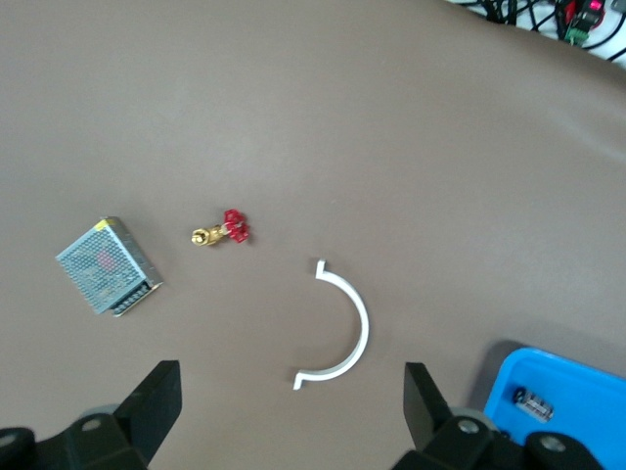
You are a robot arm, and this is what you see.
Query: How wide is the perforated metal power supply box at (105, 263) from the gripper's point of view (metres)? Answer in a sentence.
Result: The perforated metal power supply box at (105, 263) has a width of 0.11 m.
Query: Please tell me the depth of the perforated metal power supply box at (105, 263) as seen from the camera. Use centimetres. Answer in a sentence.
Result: Measured from the camera, the perforated metal power supply box at (105, 263) is 57 cm away.
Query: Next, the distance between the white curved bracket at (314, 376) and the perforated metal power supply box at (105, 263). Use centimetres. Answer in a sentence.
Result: The segment joining the white curved bracket at (314, 376) and the perforated metal power supply box at (105, 263) has a length of 36 cm.
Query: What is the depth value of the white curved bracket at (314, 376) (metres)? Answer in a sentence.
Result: Relative to the camera, the white curved bracket at (314, 376) sits at a depth of 0.57 m.
